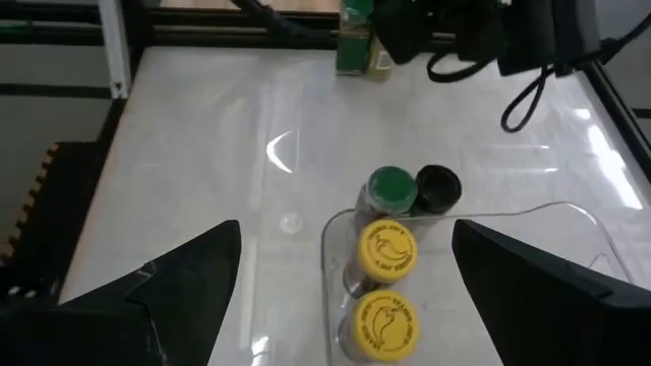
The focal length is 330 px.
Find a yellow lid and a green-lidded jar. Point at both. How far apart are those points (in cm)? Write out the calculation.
Yellow lid: at (385, 318), depth ≈ 24.1 cm
Green-lidded jar: at (390, 189), depth ≈ 30.0 cm
Difference in the image plane ≈ 9.4 cm
Depth difference = 30.0 − 24.1 = 5.9 cm
Distance = √(difference in the image plane² + depth difference²) = √(9.4² + 5.9²) = 11.1 cm
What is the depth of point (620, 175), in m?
0.46
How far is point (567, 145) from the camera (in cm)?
47.6
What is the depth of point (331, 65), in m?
0.53
